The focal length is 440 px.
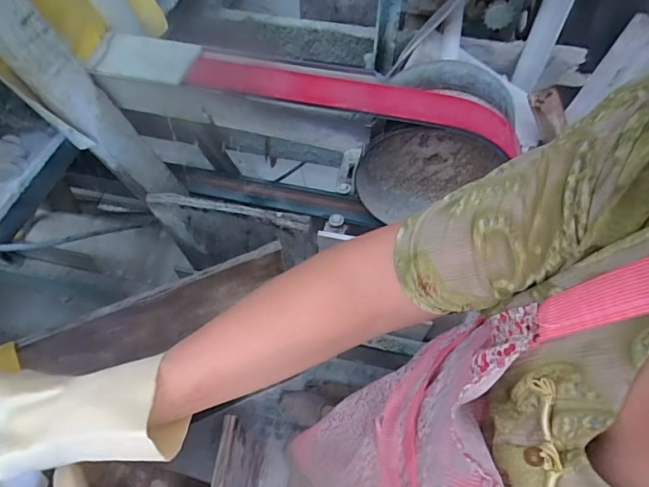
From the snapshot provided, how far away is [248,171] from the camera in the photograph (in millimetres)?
1637

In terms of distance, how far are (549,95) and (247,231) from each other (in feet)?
2.269

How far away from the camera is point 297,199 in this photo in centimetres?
92.1

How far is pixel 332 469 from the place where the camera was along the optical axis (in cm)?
62.0

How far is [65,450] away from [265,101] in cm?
51.9

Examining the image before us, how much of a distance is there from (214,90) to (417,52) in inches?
25.28

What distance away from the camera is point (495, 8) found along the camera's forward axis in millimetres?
1057

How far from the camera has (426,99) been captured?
675mm

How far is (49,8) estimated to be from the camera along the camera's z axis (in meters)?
0.671

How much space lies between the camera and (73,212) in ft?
4.845

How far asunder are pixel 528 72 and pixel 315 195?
67.9cm

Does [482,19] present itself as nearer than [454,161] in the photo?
No

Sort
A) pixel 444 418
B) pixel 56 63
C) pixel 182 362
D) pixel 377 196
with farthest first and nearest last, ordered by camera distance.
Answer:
pixel 377 196, pixel 56 63, pixel 444 418, pixel 182 362

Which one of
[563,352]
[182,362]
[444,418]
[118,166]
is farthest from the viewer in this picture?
[118,166]

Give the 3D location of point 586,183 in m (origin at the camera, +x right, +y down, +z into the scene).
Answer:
(0.122, -0.028, 0.206)

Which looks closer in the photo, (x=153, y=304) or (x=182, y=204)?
(x=153, y=304)

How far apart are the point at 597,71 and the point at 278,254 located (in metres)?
1.235

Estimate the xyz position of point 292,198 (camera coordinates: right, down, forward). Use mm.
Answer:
(-66, -94, 921)

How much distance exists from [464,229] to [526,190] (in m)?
0.037

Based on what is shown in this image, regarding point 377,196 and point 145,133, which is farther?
point 145,133

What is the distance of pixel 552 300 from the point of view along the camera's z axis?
22.3 centimetres

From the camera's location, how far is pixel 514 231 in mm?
228

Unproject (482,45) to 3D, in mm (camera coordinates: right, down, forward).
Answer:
(390, -488, 1090)
